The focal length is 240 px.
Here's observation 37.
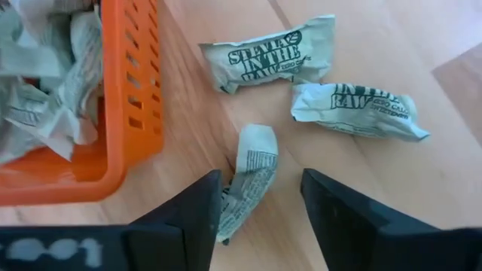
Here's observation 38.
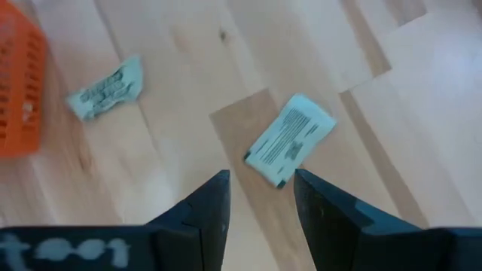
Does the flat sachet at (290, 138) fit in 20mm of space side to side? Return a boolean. False
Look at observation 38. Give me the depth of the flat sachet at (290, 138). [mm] 170
